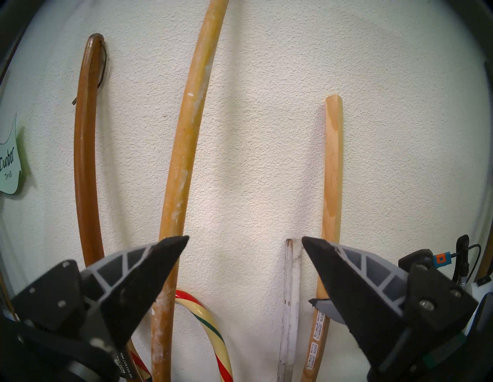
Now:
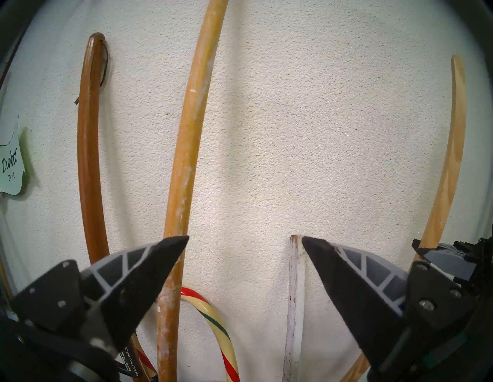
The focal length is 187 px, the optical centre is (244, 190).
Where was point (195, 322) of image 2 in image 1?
[190, 325]
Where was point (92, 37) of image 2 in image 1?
[91, 38]
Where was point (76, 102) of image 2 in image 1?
[74, 103]
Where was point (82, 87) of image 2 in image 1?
[80, 87]
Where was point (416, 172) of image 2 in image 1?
[411, 177]
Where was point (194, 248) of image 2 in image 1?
[189, 251]
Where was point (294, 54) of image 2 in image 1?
[292, 59]
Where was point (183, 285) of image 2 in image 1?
[178, 288]
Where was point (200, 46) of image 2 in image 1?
[198, 50]
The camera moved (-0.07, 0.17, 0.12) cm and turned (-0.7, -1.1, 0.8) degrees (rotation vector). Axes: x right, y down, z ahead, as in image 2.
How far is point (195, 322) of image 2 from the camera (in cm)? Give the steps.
In image 1: (190, 325)
Lens distortion: too large to triangulate
Estimated depth: about 34.8 cm
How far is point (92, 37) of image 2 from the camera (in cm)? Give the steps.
In image 1: (91, 38)
Lens distortion: too large to triangulate
Estimated depth: about 22.2 cm
